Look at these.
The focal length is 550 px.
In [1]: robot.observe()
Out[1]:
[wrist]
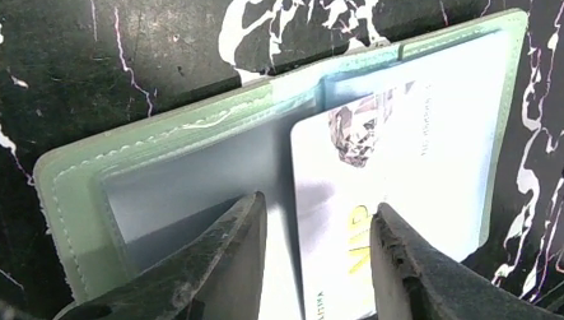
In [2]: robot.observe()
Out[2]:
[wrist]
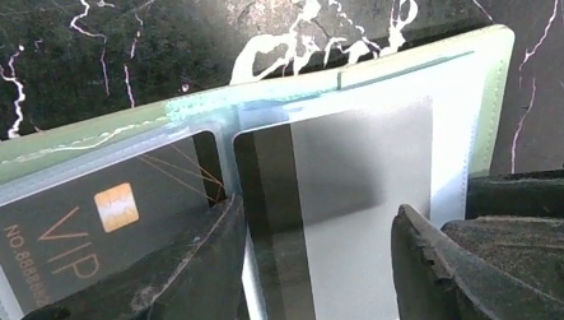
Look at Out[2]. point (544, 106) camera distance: 0.185 m
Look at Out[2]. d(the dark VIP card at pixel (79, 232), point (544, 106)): 0.152 m
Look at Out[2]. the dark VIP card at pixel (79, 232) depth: 0.135 m
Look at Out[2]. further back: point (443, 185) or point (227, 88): point (443, 185)
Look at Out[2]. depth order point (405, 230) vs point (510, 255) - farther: point (510, 255)
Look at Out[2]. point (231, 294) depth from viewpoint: 0.131 m
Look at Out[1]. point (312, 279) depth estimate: 0.172 m
